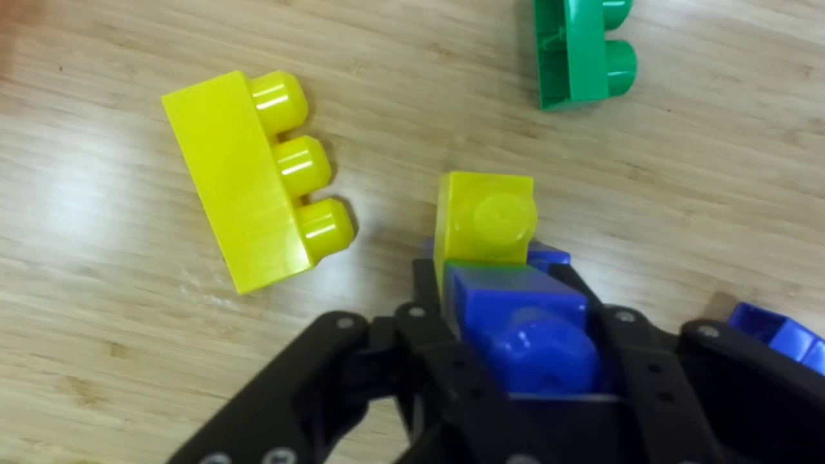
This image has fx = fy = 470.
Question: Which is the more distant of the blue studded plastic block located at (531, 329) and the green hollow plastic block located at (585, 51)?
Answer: the green hollow plastic block

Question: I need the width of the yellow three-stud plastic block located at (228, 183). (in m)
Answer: about 0.060 m

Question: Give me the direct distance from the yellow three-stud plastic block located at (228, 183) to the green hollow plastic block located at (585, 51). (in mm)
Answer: about 171 mm

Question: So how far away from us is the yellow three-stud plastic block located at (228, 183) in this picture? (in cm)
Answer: about 21.4 cm

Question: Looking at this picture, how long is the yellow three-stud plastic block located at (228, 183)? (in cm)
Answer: about 9.5 cm

